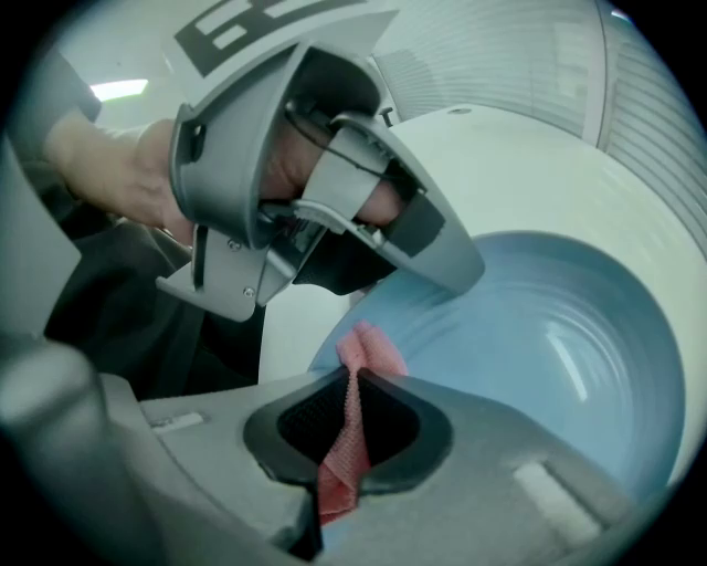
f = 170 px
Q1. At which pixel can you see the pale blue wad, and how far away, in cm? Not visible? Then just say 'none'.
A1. none

